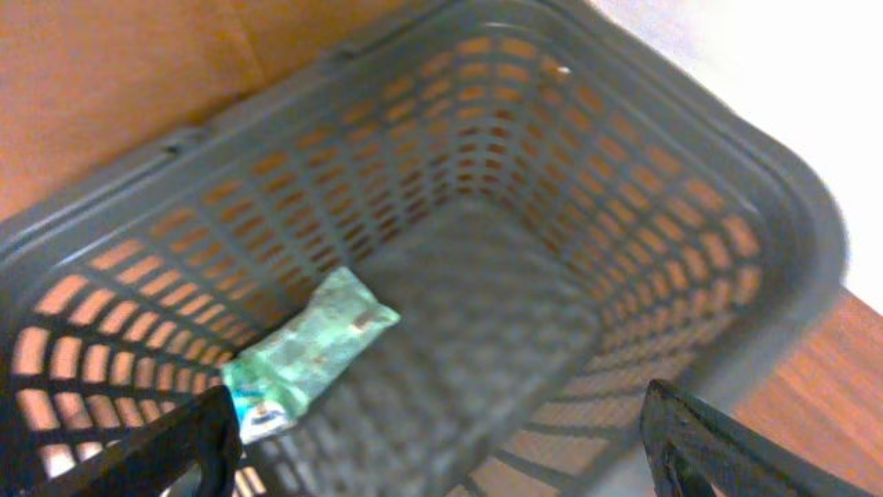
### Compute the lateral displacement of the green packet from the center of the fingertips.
14.8 cm left.

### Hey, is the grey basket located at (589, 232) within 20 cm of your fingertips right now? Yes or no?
No.

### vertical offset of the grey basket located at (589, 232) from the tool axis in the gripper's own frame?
9.7 cm down.

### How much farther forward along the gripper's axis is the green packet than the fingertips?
25.2 cm.

